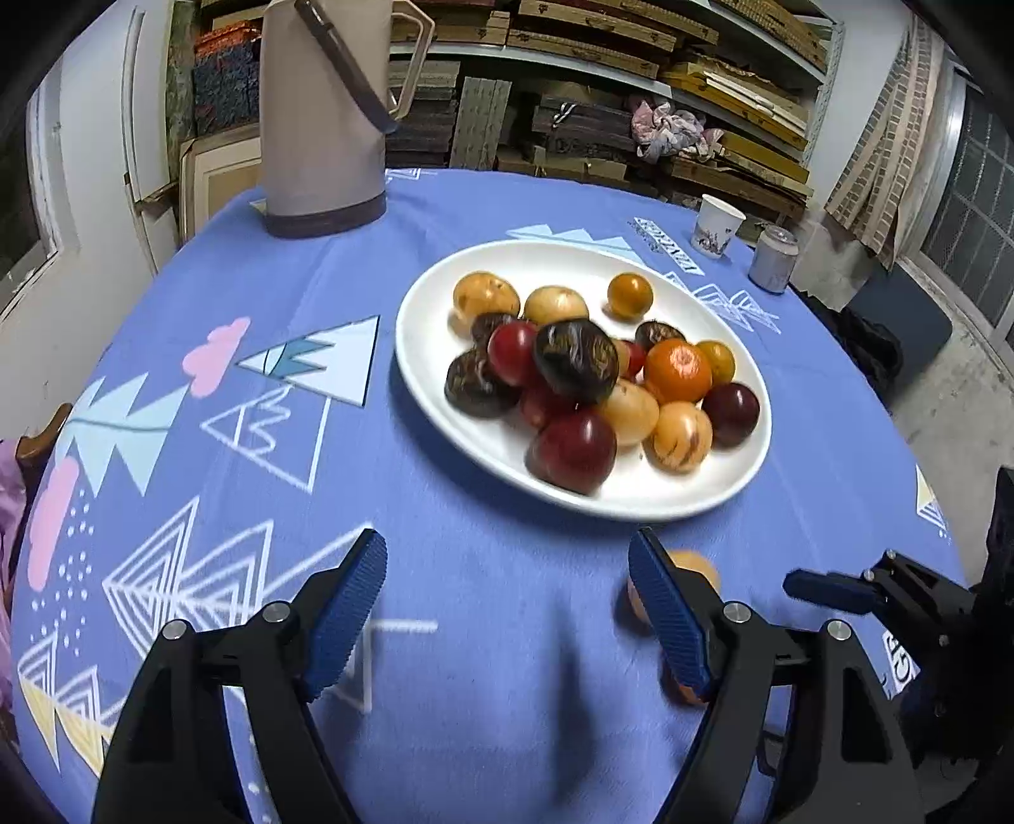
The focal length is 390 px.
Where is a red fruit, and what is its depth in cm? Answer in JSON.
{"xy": [512, 341], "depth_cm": 18.7}
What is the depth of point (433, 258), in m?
0.341
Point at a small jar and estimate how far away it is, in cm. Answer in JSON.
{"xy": [776, 253], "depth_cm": 40.7}
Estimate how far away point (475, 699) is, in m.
0.133
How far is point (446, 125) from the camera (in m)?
1.013
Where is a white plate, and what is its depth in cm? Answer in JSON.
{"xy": [639, 490], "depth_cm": 20.0}
